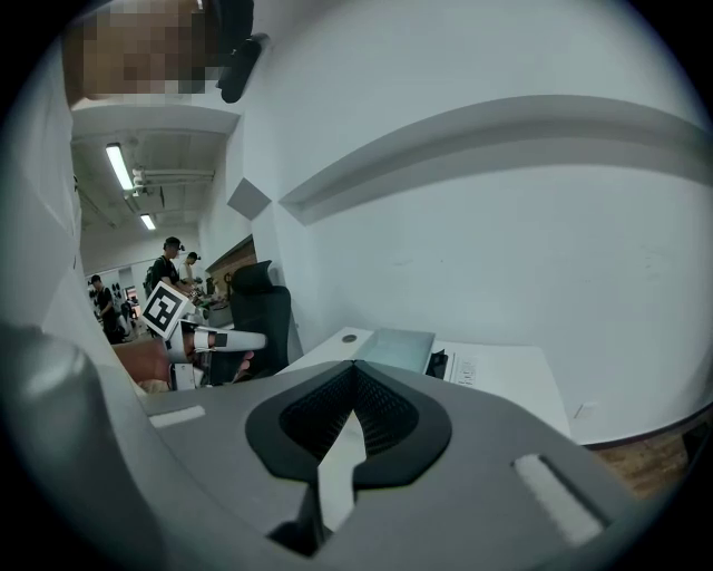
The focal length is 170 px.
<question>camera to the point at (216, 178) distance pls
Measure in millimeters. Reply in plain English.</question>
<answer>1719 millimeters or so.</answer>
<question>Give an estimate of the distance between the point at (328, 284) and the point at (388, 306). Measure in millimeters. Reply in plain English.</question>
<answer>Approximately 379 millimeters.</answer>
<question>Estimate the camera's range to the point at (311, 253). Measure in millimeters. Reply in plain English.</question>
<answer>The depth is 984 millimeters.</answer>
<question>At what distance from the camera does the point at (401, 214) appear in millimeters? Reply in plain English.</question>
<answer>Around 631 millimeters.</answer>
